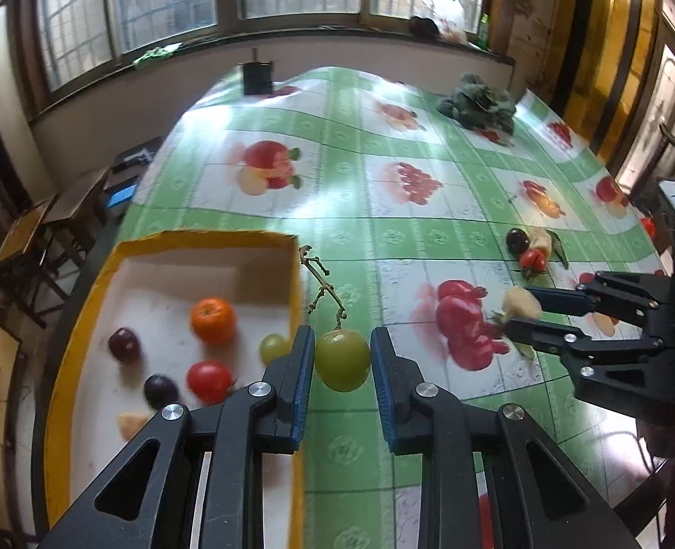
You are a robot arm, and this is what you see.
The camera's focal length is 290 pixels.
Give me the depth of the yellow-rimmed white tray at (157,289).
Roughly 232 millimetres.
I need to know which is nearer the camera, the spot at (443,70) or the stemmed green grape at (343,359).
The stemmed green grape at (343,359).
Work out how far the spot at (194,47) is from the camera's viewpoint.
Roughly 861 millimetres.
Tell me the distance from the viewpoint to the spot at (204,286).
Roughly 239 millimetres.
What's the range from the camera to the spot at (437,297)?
Roughly 245 millimetres.
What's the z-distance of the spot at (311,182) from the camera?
Roughly 338 millimetres.
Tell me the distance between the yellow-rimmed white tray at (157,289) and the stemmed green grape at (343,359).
Roughly 206 millimetres.
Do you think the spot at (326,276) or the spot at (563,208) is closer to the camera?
The spot at (326,276).
